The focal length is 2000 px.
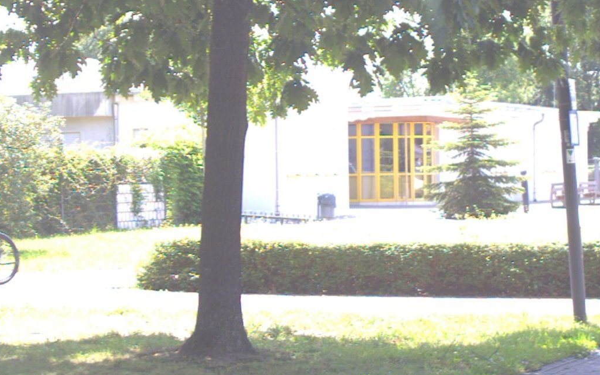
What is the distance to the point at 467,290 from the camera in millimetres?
23695

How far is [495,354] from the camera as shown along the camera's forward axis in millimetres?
16435

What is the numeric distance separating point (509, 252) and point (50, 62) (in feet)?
23.2

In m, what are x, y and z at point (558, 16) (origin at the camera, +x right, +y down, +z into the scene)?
(2.33, -1.54, 18.18)

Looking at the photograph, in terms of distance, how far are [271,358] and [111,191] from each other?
2688 centimetres

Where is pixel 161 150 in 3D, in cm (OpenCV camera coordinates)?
(-306, -82, 4423)

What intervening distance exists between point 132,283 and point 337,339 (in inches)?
286

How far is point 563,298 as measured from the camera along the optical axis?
23018 mm

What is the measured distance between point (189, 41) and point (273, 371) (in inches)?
113

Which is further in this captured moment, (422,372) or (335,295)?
(335,295)

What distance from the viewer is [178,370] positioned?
14786mm

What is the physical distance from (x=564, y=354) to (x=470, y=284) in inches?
294

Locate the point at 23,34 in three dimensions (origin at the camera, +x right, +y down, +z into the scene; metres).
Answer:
(-2.52, -1.38, 18.16)

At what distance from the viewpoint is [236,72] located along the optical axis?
15771 mm

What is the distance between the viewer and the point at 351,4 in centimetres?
1522

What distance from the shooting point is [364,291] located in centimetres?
2354

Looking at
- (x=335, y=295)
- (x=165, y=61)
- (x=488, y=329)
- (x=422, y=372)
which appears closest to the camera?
(x=422, y=372)

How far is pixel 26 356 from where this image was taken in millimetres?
15940

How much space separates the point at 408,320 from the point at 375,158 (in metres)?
47.0

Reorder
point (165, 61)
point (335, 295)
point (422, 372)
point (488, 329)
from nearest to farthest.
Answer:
point (422, 372) < point (165, 61) < point (488, 329) < point (335, 295)

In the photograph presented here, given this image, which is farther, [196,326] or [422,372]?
[196,326]

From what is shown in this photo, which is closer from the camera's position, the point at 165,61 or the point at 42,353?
the point at 42,353

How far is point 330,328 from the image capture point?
1938cm
